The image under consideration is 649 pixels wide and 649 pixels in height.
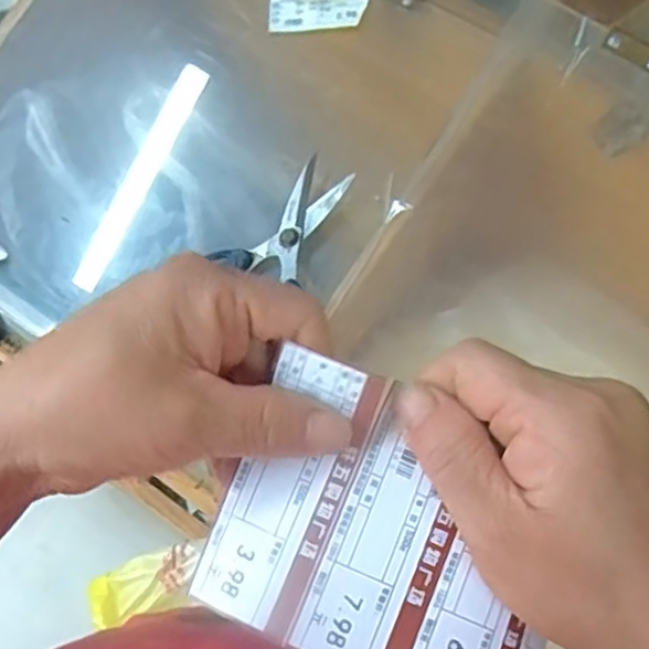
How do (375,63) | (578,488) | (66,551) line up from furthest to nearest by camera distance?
(66,551) > (375,63) > (578,488)

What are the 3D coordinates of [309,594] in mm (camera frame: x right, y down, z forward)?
(-5, 86, 231)

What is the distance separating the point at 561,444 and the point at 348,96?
0.464 metres

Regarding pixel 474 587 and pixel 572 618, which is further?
pixel 474 587

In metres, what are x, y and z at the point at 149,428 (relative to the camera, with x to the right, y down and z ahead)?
(-0.052, 0.031, 0.215)

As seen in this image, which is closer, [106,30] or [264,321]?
[264,321]

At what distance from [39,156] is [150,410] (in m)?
0.498

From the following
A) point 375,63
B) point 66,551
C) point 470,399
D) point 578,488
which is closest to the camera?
point 578,488

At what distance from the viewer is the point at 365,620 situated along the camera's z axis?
232 millimetres

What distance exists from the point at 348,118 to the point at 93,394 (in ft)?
1.479

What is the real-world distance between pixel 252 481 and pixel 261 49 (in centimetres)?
48.5

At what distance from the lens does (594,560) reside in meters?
0.211

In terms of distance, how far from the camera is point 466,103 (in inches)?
22.76

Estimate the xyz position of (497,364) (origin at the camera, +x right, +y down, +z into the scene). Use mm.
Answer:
(53, 13, 232)

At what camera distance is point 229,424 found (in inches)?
8.79

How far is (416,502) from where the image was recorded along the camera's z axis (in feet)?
0.799

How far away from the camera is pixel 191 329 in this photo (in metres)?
0.224

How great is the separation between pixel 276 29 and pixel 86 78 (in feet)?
0.568

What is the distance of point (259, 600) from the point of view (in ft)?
0.761

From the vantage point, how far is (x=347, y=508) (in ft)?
0.788

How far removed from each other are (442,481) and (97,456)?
105 mm

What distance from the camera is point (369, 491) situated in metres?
0.242
